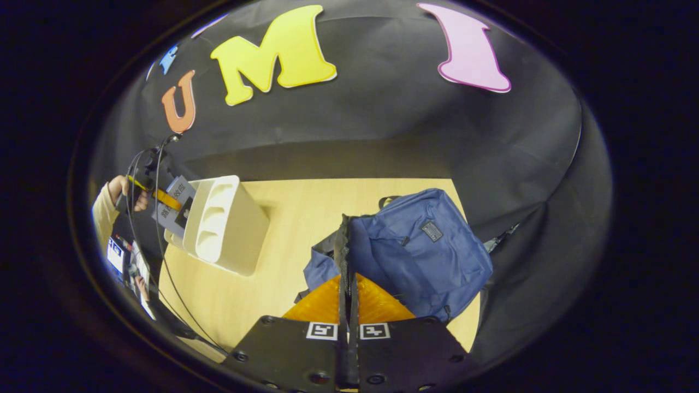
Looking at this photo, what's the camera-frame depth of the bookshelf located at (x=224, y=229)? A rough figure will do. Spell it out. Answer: Thirty-two centimetres
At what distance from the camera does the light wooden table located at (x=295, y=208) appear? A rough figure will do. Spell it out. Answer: Fifty-four centimetres
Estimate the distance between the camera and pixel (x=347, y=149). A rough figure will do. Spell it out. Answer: Forty-six centimetres
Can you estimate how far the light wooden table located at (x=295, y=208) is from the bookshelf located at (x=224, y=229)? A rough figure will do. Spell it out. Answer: Twenty-six centimetres
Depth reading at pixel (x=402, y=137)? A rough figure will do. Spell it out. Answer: Forty centimetres
